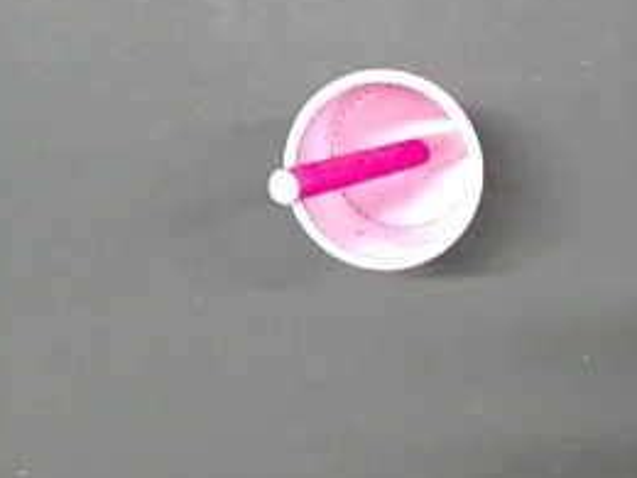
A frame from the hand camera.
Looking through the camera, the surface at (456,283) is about 53.6 cm away.
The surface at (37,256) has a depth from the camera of 57.8 cm.
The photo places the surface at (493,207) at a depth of 52.6 cm.
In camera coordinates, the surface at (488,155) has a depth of 52.2 cm.
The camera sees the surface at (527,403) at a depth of 53.9 cm.
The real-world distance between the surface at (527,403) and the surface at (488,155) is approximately 14.5 cm.
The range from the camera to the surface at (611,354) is 52.6 cm.
